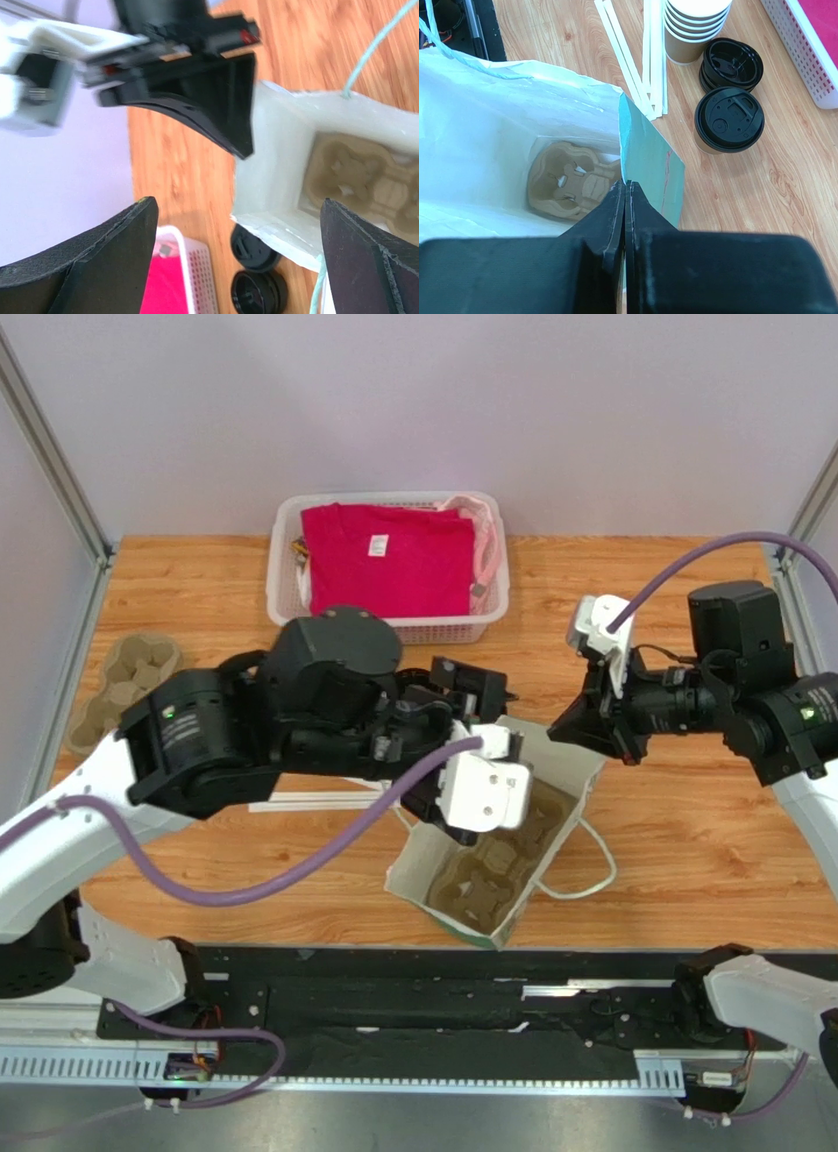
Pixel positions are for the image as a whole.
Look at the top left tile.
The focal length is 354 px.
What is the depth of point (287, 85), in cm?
62.3
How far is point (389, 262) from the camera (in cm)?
8.5
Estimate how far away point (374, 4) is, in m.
0.54
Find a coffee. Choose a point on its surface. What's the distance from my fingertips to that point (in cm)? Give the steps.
Where the fingertips would meet: at (238, 209), depth ≈ 14.9 cm
Coffee: at (251, 246), depth ≈ 51.2 cm
Ahead = object depth - fingertip depth = 51.2 - 14.9 = 36.3 cm
Right of the fingertips ≈ 1.7 cm
Down from the fingertips ≈ 10.0 cm
Distance = √(ahead² + right² + down²) = √(36.3² + 1.7² + 10.0²) = 37.7 cm
